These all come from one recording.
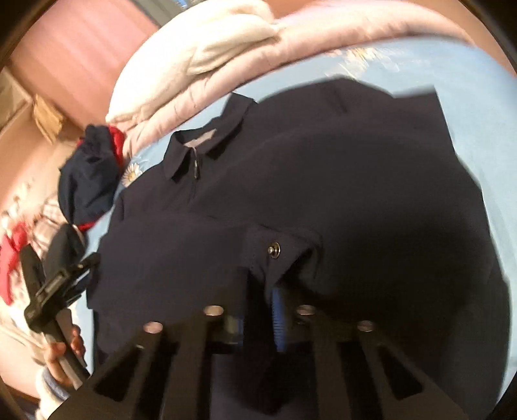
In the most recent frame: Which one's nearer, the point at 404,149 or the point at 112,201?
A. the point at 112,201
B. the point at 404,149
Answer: B
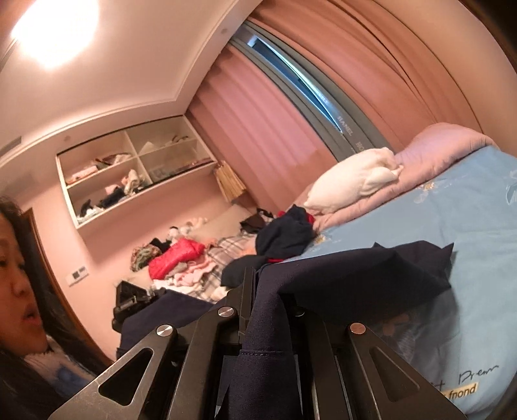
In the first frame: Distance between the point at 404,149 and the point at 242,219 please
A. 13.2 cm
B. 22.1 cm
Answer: A
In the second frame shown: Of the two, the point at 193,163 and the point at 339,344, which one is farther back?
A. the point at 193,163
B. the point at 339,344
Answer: A
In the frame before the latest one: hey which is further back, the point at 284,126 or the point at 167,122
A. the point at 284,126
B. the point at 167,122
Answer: B
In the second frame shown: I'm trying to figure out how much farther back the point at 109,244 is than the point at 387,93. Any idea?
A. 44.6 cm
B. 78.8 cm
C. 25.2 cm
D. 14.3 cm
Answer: C
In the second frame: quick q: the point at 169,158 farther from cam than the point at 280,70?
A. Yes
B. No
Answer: A
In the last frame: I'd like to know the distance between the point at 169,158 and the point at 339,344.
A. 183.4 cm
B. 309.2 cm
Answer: A
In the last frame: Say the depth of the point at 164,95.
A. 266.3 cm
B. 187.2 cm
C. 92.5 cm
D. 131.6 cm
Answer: D
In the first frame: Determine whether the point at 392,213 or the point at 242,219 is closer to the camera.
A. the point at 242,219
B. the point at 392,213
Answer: B
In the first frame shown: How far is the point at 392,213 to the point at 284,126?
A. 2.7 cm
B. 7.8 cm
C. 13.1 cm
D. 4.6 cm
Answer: C
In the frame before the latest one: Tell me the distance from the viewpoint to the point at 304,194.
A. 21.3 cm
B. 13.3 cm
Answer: B
